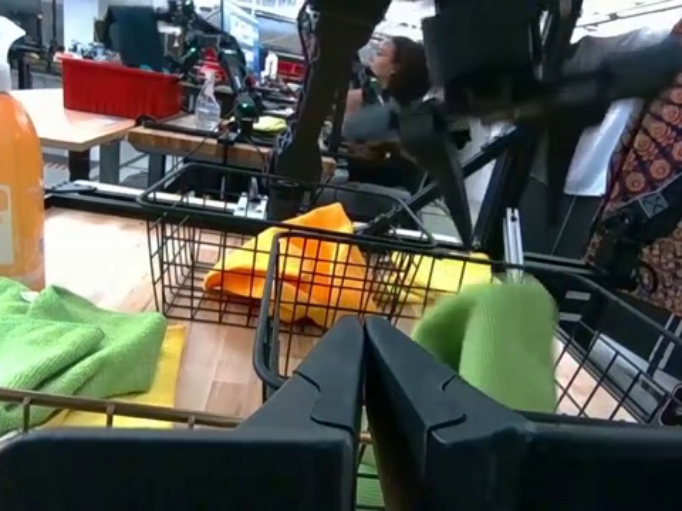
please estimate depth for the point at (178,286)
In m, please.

The depth is 0.540 m.

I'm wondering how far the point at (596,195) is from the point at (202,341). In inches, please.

Straight line: 122.7 in.

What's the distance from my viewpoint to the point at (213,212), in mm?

I'd say 783 mm.

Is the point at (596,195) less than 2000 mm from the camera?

no

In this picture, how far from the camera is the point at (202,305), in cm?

Looks like 51.0 cm.

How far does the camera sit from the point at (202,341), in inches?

About 17.6 in from the camera.

